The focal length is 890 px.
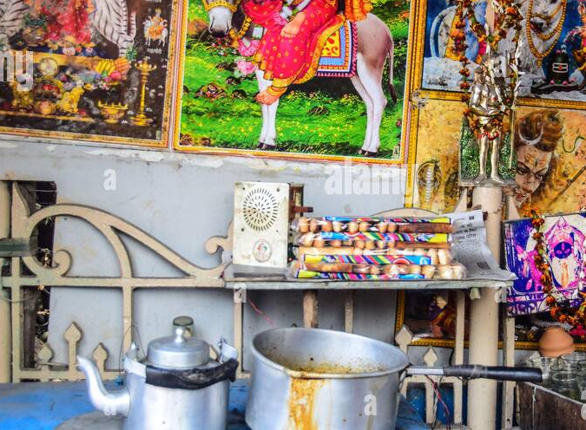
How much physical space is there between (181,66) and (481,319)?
1670mm

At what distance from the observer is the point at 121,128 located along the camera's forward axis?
12.3 ft

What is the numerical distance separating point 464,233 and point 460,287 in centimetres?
48

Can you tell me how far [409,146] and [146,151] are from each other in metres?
1.15

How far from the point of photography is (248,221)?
11.2 feet

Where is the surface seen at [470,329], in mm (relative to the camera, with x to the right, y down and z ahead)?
(779, 504, 3833)

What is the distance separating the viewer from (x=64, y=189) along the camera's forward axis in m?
3.73

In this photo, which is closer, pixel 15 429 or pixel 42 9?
pixel 15 429

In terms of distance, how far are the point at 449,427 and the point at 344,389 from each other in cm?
135

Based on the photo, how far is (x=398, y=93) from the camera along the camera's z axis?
396 centimetres

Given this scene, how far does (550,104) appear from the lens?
409 cm

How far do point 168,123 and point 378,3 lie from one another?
1.06 meters

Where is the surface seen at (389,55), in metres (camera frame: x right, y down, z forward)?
(0.43, -0.71, 3.95)

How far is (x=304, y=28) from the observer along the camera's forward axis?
12.7 ft

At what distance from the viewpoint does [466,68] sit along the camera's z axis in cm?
398

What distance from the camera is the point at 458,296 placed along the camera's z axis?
390 cm

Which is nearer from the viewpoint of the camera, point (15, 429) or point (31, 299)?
point (15, 429)

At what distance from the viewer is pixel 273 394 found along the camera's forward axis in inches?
110

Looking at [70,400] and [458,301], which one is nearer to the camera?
[70,400]

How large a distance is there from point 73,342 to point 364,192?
4.53 ft

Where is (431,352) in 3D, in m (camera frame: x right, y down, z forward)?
(0.62, 0.62, 3.94)
